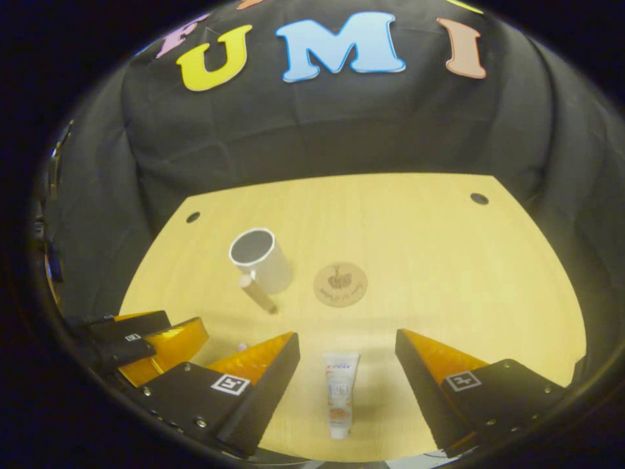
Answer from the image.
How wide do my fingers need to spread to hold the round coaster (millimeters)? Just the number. 89
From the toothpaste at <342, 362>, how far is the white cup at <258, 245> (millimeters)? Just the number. 240
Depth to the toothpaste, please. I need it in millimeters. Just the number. 255
